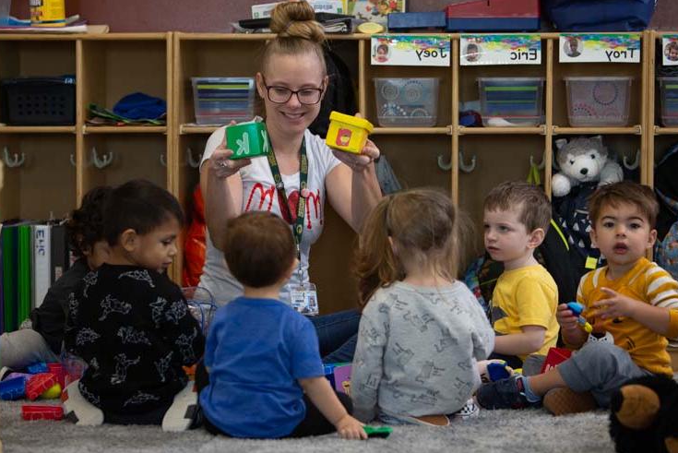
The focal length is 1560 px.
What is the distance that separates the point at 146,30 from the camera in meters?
7.06

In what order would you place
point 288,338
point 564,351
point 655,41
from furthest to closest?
point 655,41
point 564,351
point 288,338

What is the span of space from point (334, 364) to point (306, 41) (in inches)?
40.6

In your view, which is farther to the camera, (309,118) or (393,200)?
(309,118)

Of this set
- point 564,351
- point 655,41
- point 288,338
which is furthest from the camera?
point 655,41

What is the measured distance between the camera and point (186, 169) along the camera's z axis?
6715mm

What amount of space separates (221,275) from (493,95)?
2150mm

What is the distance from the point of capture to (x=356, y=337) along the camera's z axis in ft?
15.4

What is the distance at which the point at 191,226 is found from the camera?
665cm

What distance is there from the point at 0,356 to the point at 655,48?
298 centimetres

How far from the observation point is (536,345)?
4340 millimetres

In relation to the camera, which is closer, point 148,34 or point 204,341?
point 204,341

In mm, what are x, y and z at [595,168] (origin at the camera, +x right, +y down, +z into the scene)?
(1069, -242, 6511)

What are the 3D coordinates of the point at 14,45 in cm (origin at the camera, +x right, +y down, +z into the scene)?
(-146, -81, 703)

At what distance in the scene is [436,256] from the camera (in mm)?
3647

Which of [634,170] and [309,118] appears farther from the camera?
[634,170]

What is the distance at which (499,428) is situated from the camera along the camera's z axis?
3.69 m

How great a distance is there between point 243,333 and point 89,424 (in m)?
0.64

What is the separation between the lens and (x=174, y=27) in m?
7.08

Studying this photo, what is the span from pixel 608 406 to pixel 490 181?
125 inches

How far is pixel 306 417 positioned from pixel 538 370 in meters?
1.08

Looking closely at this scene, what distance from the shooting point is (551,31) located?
6.81 metres

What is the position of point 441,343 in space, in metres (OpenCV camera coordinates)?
(0.24, 0.27, 3.59)
